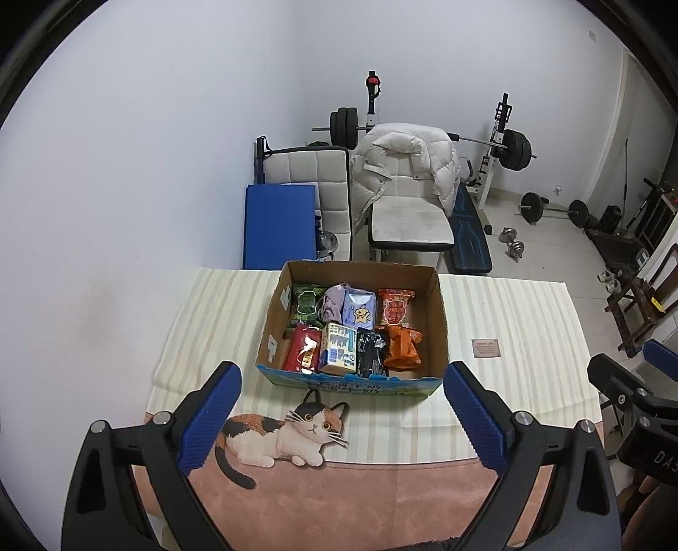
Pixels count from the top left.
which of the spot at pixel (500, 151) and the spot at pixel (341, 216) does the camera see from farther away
the spot at pixel (500, 151)
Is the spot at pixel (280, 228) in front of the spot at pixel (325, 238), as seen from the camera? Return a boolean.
true
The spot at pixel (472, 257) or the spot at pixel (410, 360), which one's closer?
the spot at pixel (410, 360)
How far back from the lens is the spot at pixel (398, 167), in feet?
4.7 ft
